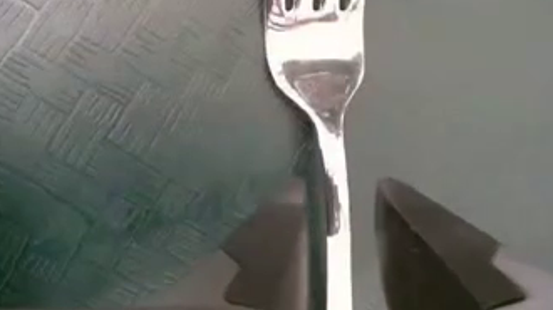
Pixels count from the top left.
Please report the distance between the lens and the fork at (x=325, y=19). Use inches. about 5.1 in
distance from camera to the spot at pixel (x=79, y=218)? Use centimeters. about 12.2 cm
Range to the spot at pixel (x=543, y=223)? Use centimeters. about 16.5 cm
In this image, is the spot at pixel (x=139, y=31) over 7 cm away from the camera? yes
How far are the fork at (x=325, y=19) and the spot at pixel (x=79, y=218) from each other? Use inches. about 2.9 in
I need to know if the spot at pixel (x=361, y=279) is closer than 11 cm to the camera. no
